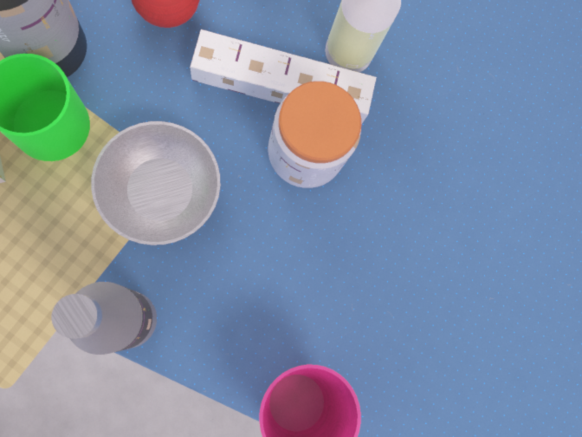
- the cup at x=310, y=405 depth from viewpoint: 25.0 inches
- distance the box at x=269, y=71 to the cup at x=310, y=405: 14.3 inches
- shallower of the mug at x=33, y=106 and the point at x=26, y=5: The point at x=26, y=5
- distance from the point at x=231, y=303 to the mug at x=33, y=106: 12.0 inches
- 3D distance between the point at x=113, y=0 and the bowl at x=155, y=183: 8.8 inches
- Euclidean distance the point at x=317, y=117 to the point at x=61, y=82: 10.8 inches
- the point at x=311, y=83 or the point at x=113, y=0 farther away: The point at x=113, y=0
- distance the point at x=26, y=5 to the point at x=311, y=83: 10.4 inches
